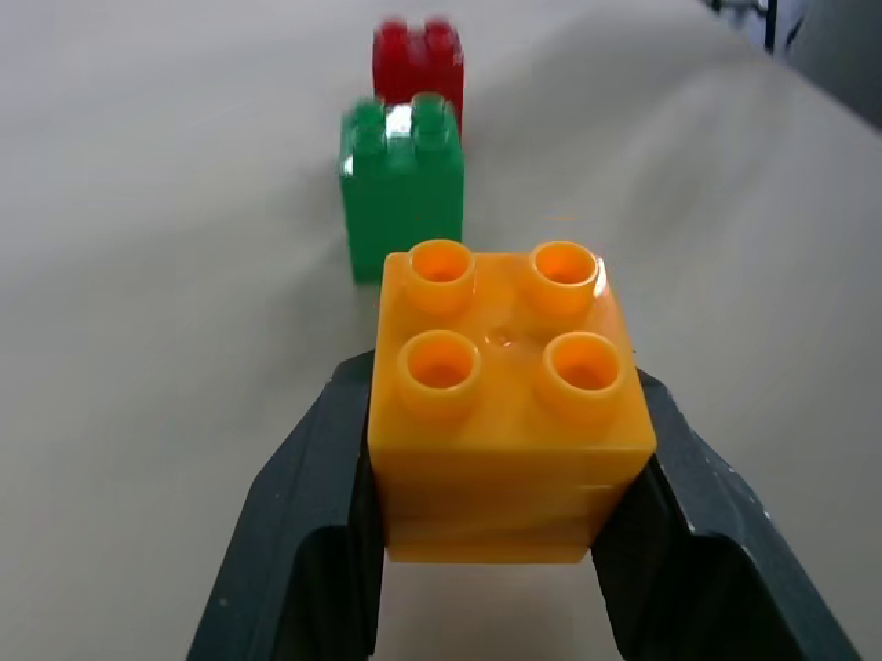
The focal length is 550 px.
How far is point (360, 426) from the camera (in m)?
0.069
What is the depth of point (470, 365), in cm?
6.7
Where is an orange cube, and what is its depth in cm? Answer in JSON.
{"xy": [510, 426], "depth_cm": 6.4}
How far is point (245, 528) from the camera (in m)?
0.058
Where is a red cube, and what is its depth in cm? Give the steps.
Position in the image: (418, 61)
Endpoints: (374, 75), (463, 75)
Size in pixels = 463 - 374 = 89 px
Real size: about 3.3 cm
Depth = focal length * real size / size in pixels = 550 * 3.3 / 89 = 20.4 cm
